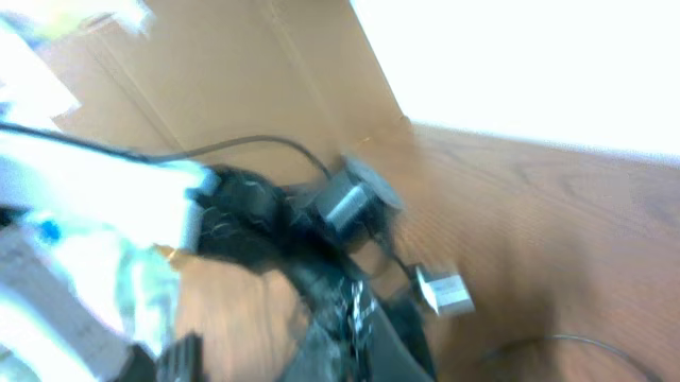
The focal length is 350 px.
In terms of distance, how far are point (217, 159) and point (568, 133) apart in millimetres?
799

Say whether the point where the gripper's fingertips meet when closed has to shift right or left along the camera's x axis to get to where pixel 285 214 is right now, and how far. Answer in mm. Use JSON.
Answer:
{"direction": "left", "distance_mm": 45}

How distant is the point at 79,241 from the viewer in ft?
2.845

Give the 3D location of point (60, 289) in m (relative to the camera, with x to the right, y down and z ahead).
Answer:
(-0.280, 0.101, 0.346)

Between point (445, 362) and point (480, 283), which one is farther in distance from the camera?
point (480, 283)

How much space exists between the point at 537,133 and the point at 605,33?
21.9cm

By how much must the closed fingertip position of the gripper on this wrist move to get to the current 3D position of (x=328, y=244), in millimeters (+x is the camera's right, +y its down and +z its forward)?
(-7, 12, 199)

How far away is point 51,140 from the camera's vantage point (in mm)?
248

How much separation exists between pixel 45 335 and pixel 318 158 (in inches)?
30.42

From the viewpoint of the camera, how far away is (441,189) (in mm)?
656

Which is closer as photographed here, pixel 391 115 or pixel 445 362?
pixel 445 362

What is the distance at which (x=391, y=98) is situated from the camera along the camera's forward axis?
1.053m

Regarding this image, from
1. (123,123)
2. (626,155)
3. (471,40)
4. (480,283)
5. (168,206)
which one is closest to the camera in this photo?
(168,206)

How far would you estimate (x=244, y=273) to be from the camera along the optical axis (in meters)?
0.765

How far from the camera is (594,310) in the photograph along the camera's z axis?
1.141 ft

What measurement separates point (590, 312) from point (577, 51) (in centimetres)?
37.4

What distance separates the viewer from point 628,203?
0.430m

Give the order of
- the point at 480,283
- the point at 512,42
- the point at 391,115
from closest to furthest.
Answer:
the point at 480,283 → the point at 512,42 → the point at 391,115

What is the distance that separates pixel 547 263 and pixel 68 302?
536mm

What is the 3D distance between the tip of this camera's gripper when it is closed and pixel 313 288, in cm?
20.4

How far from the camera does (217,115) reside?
0.899m

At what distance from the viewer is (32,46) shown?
73.9 centimetres

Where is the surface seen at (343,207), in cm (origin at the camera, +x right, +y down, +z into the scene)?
(0.6, 1.5, 27.8)

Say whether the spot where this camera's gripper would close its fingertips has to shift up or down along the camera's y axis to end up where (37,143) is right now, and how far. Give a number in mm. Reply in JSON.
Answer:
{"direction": "up", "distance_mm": 67}

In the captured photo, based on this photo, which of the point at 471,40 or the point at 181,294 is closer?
the point at 471,40

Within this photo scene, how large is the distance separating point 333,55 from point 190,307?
73.7cm

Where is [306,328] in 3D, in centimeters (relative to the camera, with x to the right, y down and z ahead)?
(-4.7, 21.5, 53.0)
